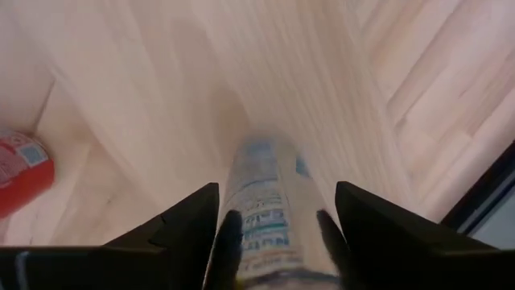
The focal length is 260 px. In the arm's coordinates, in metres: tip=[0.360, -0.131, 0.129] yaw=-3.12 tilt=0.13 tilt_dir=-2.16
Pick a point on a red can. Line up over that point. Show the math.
Red can: pixel (27, 170)
Spot straight below the gripper: (280, 190)
Gap right in the image ≈ -0.177 m
Gap up in the image ≈ -0.022 m, ignoring height (the point only appears above the landing spot because of the viewpoint)
Image right, in the arm's axes = (cos(yaw), sin(yaw)) = (cos(-3.12), sin(-3.12)) = (-1.000, -0.022)
Image up, in the arm's axes = (-sin(yaw), cos(yaw)) = (0.022, -1.000)
Move = gap right × image right + gap up × image up = -0.177 × (-1.000, -0.022) + (-0.022) × (0.022, -1.000) = (0.177, 0.026) m
New position = tip + move = (0.360, -0.131) + (0.177, 0.026) = (0.537, -0.105) m
Length of the move = √(0.177² + 0.026²) = 0.179 m
Lined up before the move (within 0.02 m)? 0.179 ≥ 0.02, so no
